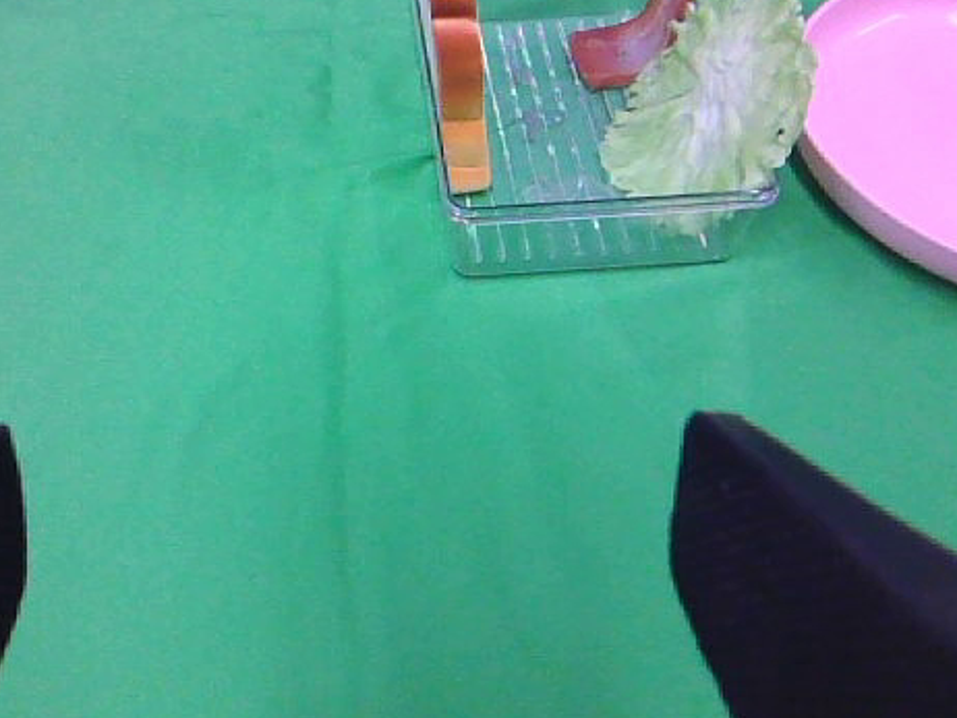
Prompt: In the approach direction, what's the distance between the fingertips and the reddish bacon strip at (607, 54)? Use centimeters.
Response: Looks like 41.9 cm.

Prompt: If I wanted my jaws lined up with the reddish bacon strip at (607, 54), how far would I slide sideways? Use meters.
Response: It's 0.142 m right.

